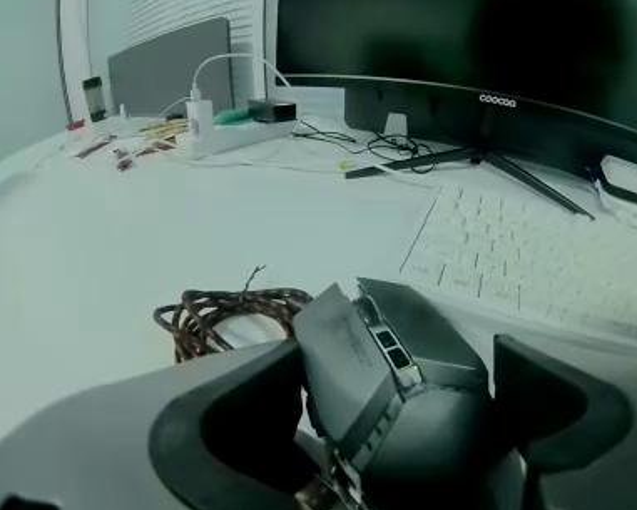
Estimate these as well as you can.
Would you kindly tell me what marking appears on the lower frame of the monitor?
Light lettering that looks like "COOCAA"

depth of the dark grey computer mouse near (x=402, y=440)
Around 73 millimeters.

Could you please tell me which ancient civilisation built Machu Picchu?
The Inca

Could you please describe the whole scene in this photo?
A gripper with dark jaws is at a white desk, holding an angular dark grey computer mouse with a coiled cable beside it. Behind it are a white keyboard and a curved black monitor on a stand. Further back on the left are a power strip with a white charger and a black adapter, along with some scattered small items.

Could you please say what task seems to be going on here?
Gripping a computer mouse on a desk

